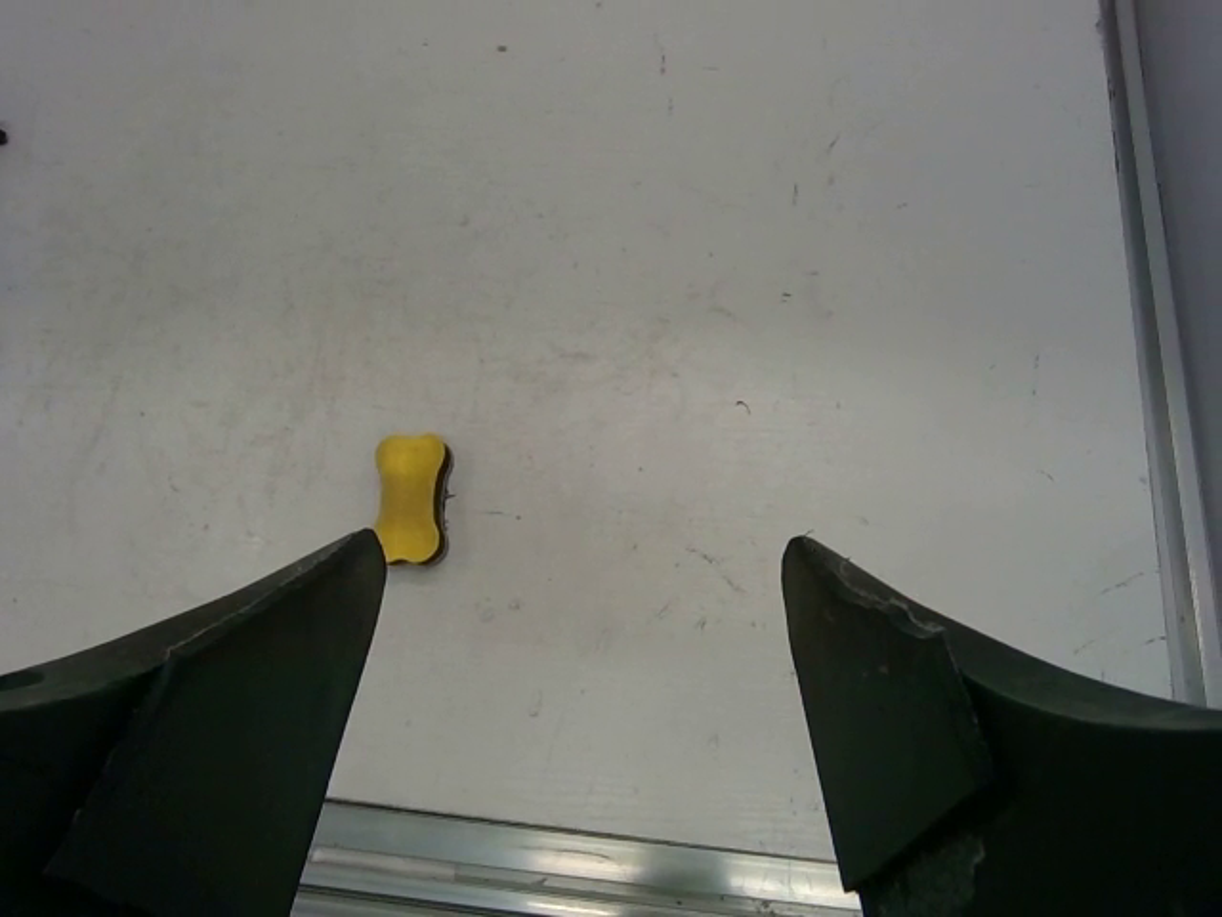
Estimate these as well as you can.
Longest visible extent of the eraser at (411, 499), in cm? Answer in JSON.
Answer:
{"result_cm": 7}
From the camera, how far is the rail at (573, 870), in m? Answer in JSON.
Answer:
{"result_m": 0.36}
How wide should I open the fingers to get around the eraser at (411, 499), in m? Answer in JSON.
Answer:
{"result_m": 0.04}
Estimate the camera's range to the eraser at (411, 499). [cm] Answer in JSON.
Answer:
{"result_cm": 41}
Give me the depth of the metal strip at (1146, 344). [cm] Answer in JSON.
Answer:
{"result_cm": 41}
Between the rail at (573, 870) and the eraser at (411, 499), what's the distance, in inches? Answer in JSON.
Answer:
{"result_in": 8}
